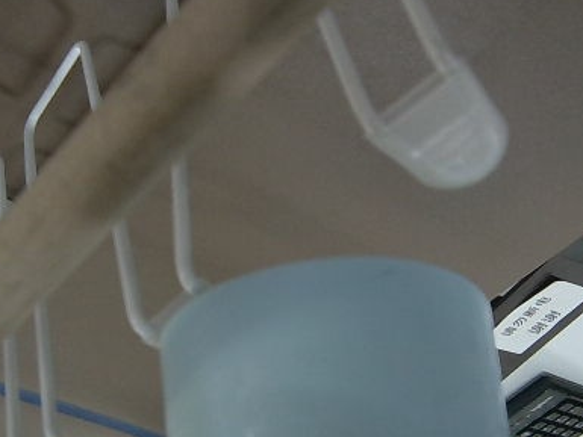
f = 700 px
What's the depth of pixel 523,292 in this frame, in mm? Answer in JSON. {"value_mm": 500}
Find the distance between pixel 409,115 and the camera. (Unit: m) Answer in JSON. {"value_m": 0.121}
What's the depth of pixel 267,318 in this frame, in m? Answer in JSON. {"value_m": 0.105}
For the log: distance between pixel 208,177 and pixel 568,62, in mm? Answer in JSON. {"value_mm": 173}
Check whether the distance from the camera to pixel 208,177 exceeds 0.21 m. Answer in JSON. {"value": true}
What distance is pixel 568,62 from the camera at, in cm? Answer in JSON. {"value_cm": 32.3}
